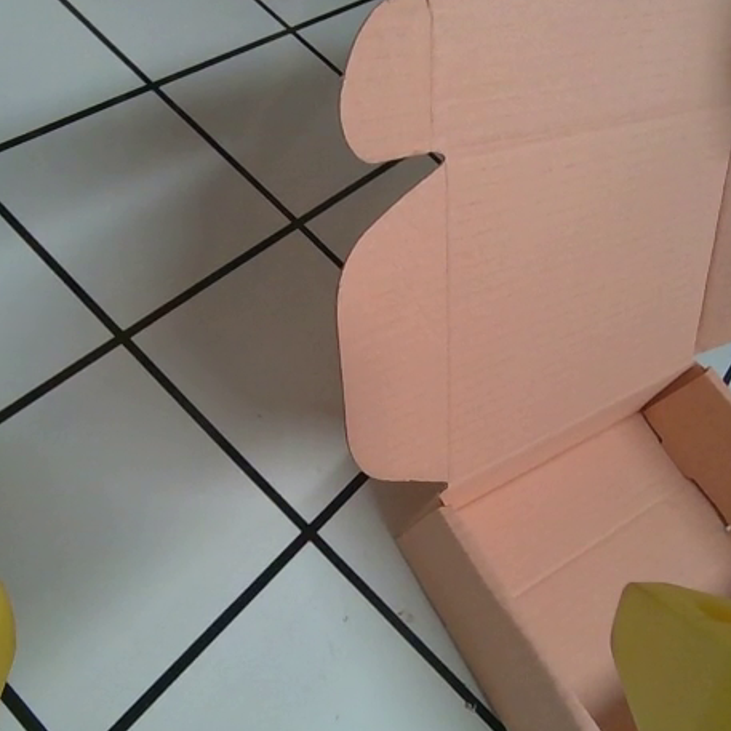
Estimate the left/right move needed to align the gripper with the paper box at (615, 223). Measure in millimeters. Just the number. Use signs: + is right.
+98

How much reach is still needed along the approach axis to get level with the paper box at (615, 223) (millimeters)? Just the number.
137

